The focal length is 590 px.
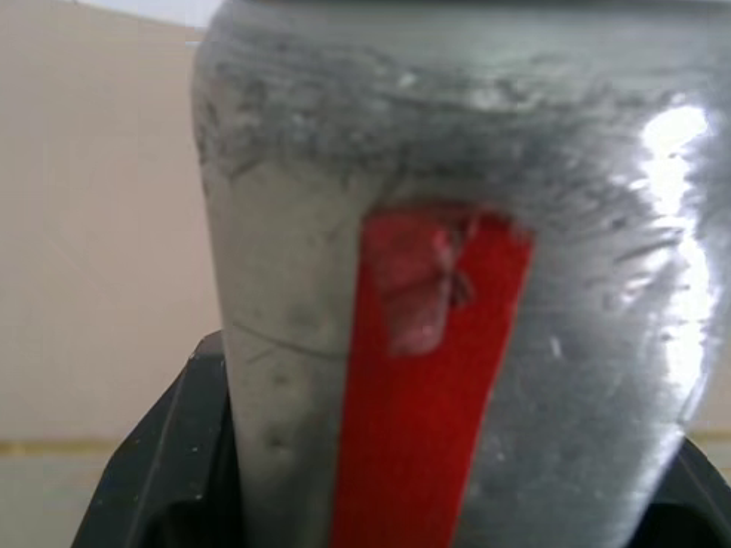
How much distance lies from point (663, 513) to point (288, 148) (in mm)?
54

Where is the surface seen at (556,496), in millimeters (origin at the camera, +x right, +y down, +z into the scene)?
(19, 22, 57)

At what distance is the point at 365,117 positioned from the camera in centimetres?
5.4

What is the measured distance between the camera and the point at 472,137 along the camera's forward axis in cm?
5.3

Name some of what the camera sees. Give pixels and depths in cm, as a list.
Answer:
- jar (476, 332): 5.9 cm

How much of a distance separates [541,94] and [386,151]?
0.014 m

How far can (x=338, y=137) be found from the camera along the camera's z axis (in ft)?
0.179

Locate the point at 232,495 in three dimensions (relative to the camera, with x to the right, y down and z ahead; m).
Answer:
(-0.014, 0.024, 0.060)

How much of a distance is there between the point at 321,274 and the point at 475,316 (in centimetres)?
1.6

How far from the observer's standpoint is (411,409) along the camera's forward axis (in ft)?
0.197

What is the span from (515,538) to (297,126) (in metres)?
0.045

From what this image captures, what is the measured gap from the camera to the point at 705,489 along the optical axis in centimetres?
6.3

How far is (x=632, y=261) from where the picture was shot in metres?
0.057

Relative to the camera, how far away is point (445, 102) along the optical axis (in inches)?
2.06

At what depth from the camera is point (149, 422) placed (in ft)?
0.213
